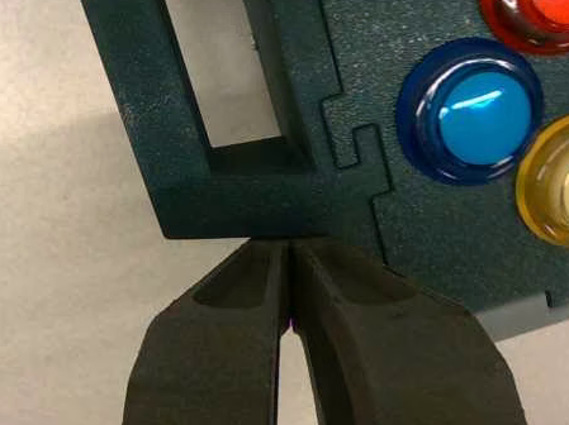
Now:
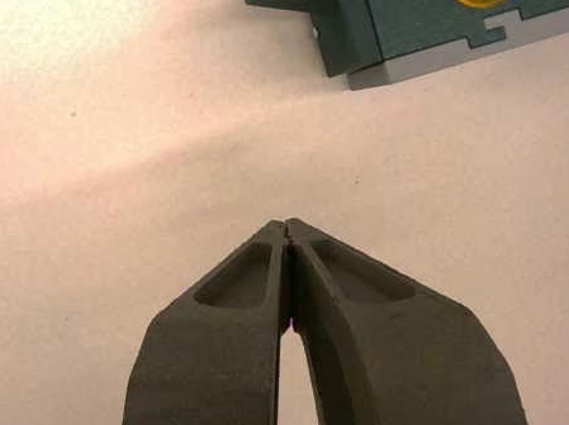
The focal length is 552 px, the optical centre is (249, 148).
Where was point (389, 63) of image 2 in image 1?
hidden
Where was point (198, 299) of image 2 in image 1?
on the gripper
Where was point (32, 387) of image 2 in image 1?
out of view
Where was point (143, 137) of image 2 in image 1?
out of view
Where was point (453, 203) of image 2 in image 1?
hidden
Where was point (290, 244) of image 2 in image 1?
on the gripper
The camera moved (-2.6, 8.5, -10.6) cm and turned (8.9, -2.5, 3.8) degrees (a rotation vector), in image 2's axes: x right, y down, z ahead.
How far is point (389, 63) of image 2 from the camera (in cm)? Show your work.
In image 1: hidden, so can't triangulate
Depth ≈ 22.7 cm
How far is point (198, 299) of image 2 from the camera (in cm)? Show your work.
In image 1: it moves with the camera, so can't triangulate
Depth ≈ 9.2 cm
